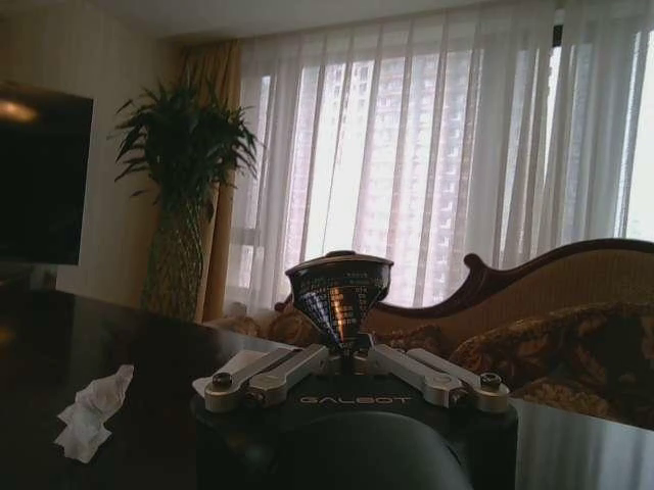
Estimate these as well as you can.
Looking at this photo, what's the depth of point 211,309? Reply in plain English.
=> Depth: 2.83 meters.
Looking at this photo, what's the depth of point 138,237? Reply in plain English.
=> Depth: 2.89 meters.
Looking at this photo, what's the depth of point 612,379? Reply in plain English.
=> Depth: 1.15 meters.
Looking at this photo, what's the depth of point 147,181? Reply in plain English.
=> Depth: 2.89 meters.
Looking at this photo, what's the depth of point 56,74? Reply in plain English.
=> Depth: 2.30 meters.
